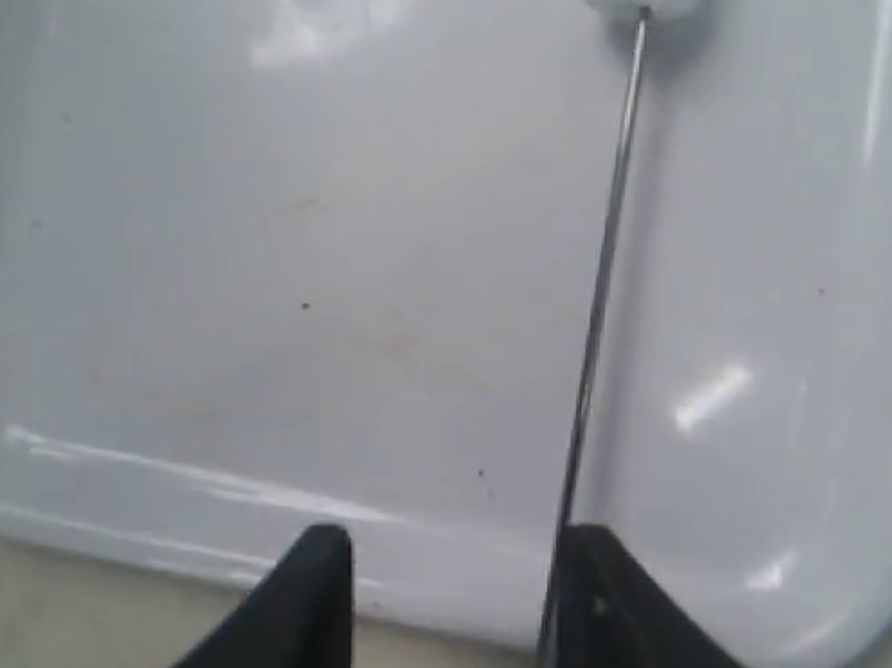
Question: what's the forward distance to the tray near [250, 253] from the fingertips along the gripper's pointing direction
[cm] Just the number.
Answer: 7.4

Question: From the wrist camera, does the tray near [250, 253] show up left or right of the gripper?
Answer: left

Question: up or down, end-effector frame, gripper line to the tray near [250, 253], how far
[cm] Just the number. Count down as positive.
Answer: -2.8

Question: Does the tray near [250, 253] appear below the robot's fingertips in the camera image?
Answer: no

